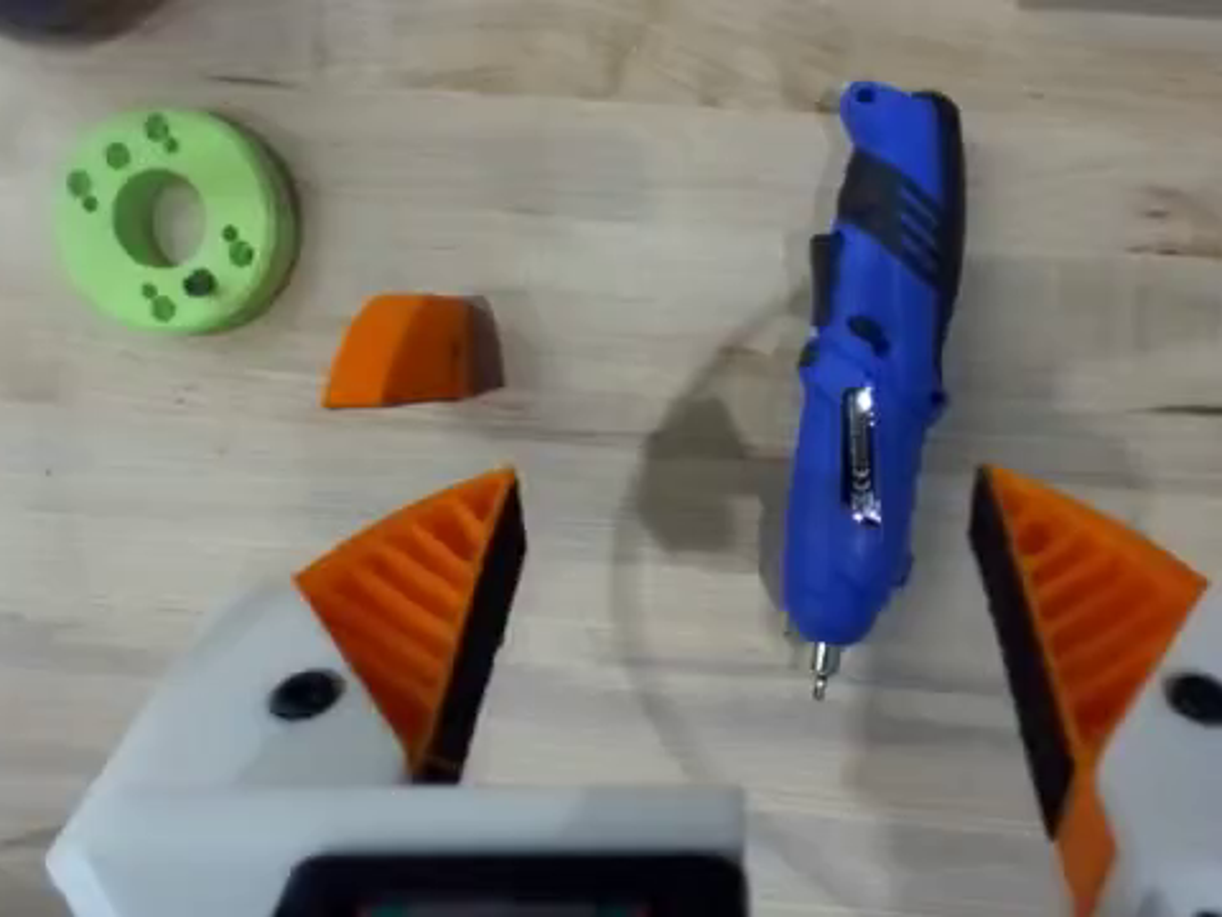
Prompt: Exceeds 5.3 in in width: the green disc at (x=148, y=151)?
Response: No.

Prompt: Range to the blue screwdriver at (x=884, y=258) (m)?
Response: About 0.326 m.

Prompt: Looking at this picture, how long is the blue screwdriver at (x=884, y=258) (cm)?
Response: About 19.6 cm.

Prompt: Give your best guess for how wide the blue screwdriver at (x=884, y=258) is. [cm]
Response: About 5.1 cm.

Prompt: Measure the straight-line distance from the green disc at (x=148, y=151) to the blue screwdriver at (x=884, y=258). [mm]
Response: About 282 mm.

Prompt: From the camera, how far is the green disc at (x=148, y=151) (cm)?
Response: About 35.6 cm.

